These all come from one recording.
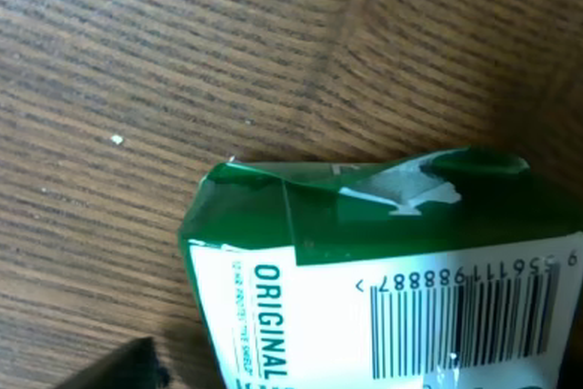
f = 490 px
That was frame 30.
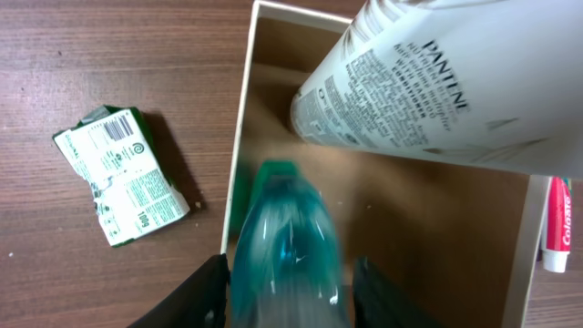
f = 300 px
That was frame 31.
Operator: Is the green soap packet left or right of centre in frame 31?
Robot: Left
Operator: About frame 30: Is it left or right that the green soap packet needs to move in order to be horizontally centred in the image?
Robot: Left
